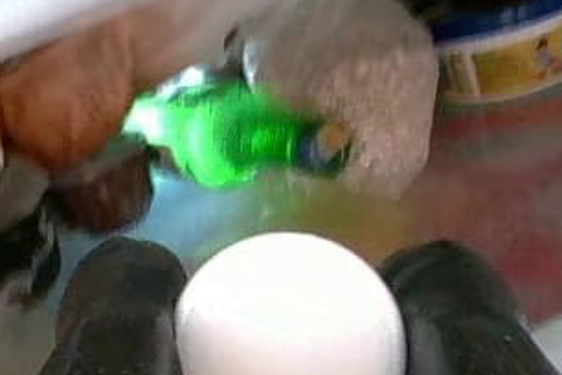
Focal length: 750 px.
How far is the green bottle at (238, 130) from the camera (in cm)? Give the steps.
Actual size ≈ 6.4 cm
Edges: (209, 188), (258, 93)
Size in pixels = √((258 - 209)² + (188 - 93)²) = 107 px
Distance from the camera = focal length × actual size / size in pixels = 750 × 6.4 / 107 = 44.9 cm
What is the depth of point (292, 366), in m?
0.087
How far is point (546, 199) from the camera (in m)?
0.336
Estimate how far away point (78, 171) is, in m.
0.416
